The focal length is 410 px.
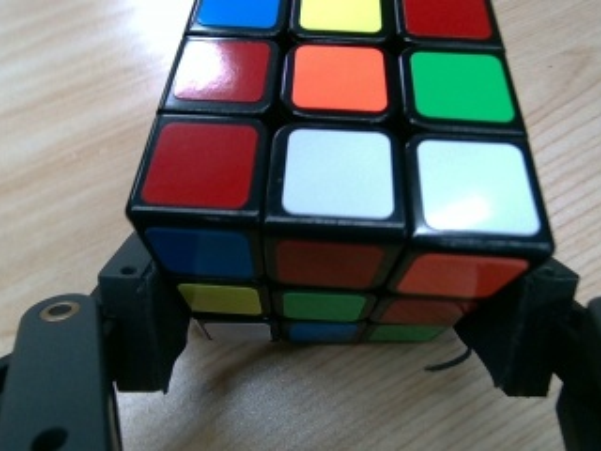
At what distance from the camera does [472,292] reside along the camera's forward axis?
0.06m

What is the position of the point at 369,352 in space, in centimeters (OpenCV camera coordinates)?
(1.7, 3.1, 10.1)

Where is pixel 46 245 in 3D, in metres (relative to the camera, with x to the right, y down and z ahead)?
(-0.076, 0.006, 0.117)

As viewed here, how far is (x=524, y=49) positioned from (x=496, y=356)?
12.8cm

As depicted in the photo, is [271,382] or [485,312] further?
[271,382]

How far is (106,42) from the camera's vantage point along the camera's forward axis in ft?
0.53

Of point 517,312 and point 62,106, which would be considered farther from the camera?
point 62,106

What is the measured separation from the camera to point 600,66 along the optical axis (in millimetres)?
146

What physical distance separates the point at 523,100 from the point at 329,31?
102 millimetres

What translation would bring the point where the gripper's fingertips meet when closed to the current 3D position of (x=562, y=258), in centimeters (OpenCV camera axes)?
(6.7, 0.7, 0.1)

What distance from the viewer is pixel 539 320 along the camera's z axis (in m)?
0.06

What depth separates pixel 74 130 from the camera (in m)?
0.14

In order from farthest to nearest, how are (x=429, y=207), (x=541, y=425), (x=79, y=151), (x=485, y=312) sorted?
1. (x=79, y=151)
2. (x=541, y=425)
3. (x=485, y=312)
4. (x=429, y=207)

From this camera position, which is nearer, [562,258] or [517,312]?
[517,312]

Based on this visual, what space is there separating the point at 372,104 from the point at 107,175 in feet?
0.33

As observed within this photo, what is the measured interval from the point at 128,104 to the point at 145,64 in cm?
2.1

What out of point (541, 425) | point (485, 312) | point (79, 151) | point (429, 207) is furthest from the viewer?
point (79, 151)

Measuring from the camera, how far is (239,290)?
0.07 metres

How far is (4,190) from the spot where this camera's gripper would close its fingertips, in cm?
10.2

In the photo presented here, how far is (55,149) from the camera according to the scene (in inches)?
5.31

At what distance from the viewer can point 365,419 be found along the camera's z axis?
0.09 meters

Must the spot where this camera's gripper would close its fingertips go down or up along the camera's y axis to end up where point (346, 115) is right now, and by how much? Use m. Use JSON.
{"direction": "up", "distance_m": 0.017}

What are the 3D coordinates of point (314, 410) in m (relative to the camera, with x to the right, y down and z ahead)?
(0.003, 0.043, 0.095)

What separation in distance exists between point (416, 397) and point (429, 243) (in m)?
0.06

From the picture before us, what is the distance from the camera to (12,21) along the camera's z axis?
0.558ft

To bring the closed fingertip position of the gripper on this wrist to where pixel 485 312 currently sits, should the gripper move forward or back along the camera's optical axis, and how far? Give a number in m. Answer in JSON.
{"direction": "back", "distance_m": 0.040}

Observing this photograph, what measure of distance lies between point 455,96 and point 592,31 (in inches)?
5.42
